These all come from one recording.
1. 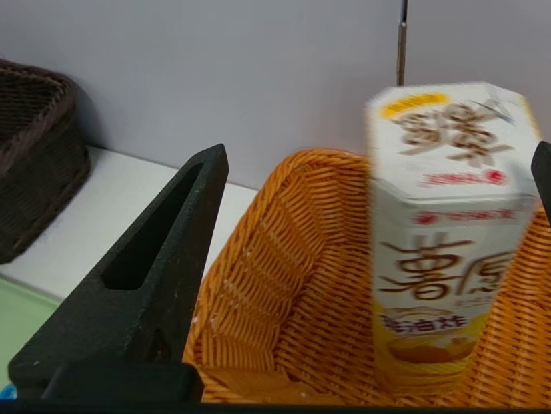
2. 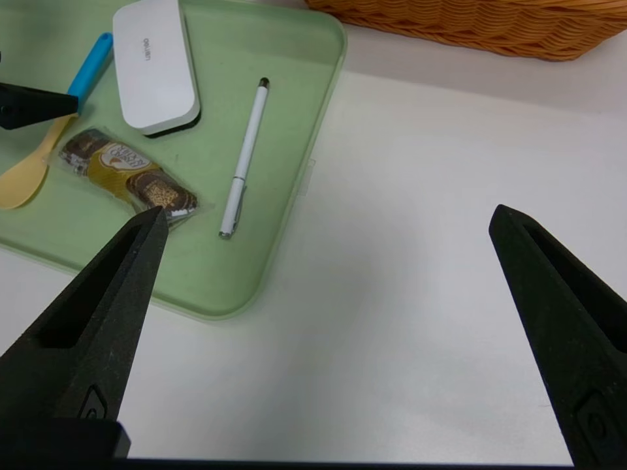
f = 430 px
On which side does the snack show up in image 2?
left
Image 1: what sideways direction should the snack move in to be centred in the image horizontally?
left
